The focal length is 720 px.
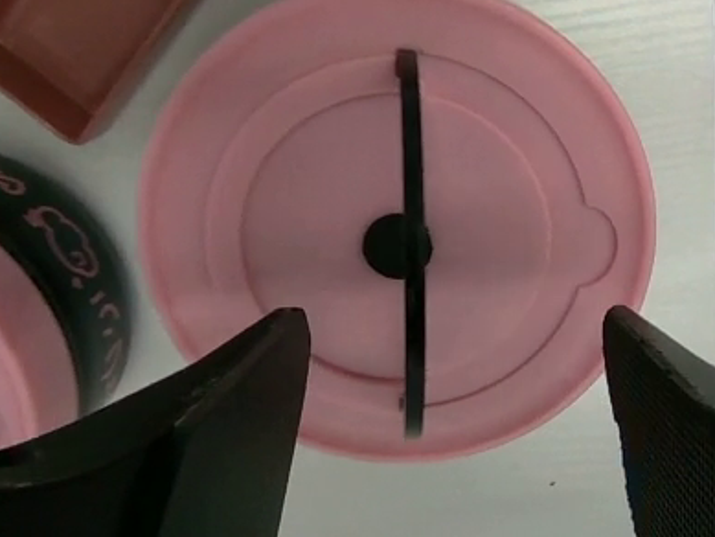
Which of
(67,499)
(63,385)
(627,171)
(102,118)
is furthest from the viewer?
(102,118)

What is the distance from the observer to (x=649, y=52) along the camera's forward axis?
0.214 m

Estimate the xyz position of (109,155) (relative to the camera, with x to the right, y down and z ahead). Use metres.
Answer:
(-0.082, -0.038, 0.249)

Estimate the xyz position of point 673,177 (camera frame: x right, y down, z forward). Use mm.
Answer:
(105, -30, 228)

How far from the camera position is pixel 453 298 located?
0.570ft

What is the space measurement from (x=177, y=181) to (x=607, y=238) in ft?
0.332

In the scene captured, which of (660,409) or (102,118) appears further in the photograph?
(102,118)

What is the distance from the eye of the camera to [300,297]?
178 mm

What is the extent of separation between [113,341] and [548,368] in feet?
0.477

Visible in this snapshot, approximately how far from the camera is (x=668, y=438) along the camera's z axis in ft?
0.330

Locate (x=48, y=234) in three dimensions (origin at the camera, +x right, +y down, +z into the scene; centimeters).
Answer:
(-9.2, -1.1, 22.7)

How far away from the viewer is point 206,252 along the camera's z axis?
0.175 m

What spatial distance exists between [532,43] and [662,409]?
84mm

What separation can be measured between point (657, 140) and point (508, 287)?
0.306 feet

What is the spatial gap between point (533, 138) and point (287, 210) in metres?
0.059

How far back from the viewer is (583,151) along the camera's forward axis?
0.157 metres

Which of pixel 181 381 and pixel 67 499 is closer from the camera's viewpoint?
pixel 67 499

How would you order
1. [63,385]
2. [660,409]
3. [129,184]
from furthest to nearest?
[129,184] → [63,385] → [660,409]

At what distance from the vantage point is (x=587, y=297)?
17.0 cm

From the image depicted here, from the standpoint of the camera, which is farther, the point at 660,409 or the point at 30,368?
the point at 30,368

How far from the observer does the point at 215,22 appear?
0.749 ft

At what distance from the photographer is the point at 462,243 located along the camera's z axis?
16.9 cm

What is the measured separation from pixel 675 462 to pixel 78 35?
8.42 inches
